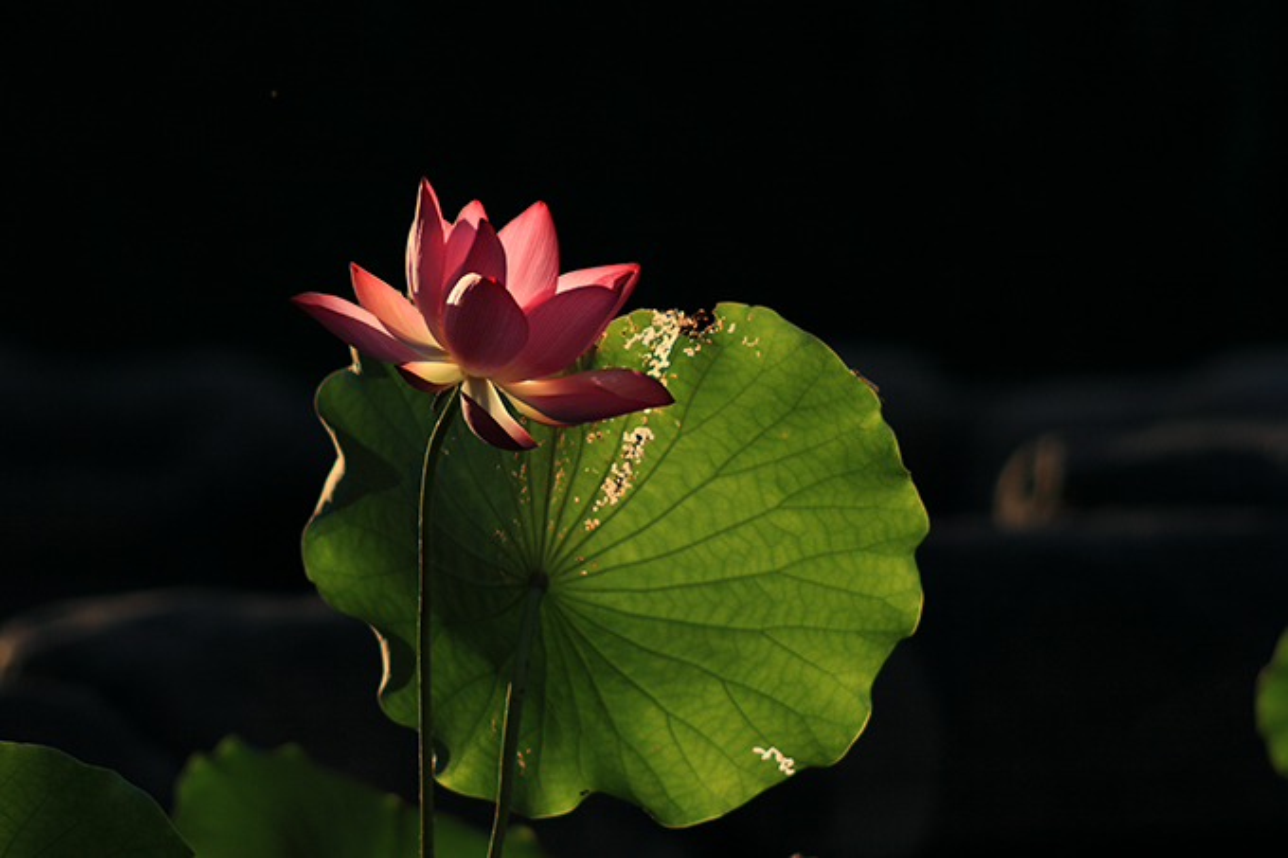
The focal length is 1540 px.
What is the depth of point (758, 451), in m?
0.997
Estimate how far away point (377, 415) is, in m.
1.052
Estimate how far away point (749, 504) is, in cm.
99.8
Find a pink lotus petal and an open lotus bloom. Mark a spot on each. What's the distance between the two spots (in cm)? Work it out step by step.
Pink lotus petal: at (588, 396), depth ≈ 76.9 cm
Open lotus bloom: at (493, 321), depth ≈ 77.6 cm
Offset across the image ≈ 6.2 cm
Depth offset = 77.6 - 76.9 = 0.7 cm
Distance = √(offset across the image² + depth offset²) = √(6.2² + 0.7²) = 6.2 cm
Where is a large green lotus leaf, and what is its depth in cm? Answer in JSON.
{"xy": [641, 567], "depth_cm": 102.3}
